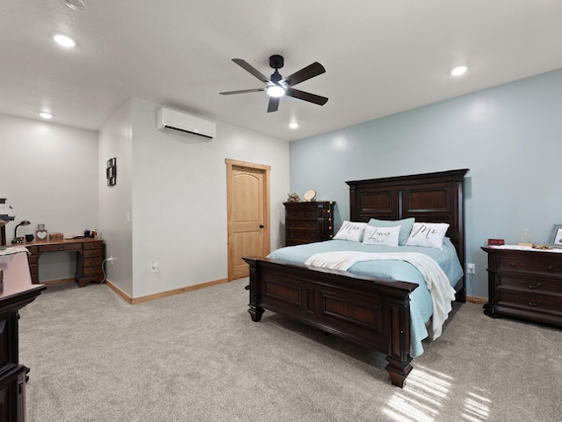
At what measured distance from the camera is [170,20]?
220cm

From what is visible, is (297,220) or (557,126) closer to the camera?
(557,126)

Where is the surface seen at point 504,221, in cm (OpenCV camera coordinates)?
(272, 13, 329)

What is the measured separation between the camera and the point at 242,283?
463 cm

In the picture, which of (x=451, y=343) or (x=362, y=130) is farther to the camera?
(x=362, y=130)

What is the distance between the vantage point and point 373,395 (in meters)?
1.78

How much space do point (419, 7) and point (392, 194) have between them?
2.52 meters

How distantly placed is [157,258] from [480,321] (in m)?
3.99

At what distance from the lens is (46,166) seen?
466 cm

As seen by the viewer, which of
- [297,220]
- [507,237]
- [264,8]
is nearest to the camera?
[264,8]

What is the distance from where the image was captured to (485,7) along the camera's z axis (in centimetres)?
206

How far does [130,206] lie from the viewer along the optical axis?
12.0ft

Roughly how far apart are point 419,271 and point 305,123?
128 inches

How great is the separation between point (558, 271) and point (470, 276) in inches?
37.8

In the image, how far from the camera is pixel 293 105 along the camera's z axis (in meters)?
3.91

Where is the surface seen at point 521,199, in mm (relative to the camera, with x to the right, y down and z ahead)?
(2830, -140, 3173)

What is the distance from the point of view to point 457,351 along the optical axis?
2.29 metres

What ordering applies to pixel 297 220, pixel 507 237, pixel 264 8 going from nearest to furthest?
pixel 264 8 → pixel 507 237 → pixel 297 220

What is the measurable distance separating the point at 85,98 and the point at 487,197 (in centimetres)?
535

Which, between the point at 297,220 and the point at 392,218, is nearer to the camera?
the point at 392,218

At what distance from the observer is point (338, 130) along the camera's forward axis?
504cm

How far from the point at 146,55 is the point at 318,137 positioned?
133 inches

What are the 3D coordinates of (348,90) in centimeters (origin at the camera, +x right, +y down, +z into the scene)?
(85, -152, 345)
